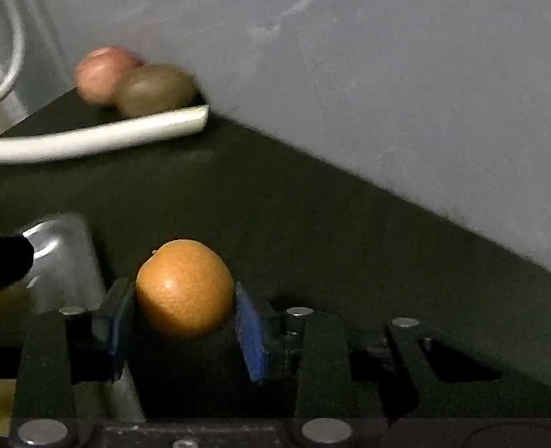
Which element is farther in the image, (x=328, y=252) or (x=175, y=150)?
(x=175, y=150)

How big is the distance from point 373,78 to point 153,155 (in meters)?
0.190

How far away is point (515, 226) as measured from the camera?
22.0 cm

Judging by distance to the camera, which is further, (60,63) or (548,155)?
(60,63)

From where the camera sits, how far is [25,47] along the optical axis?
1.924ft

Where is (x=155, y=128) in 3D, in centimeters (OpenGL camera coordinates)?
(-9.0, 7.2, -35.4)

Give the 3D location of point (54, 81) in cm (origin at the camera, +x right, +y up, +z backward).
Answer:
(-35.8, 23.2, -70.8)

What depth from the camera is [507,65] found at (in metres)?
0.171

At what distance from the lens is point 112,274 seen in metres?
0.277

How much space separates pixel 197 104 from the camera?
390 mm

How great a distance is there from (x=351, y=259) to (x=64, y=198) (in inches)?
8.88

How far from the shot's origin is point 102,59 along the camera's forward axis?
0.406 meters

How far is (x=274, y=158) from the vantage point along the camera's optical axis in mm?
321

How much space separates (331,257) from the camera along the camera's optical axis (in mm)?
251

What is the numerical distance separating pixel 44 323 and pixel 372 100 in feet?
0.668

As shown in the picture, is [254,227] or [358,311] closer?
[358,311]

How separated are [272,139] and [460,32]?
0.585 feet

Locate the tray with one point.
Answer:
(64,254)
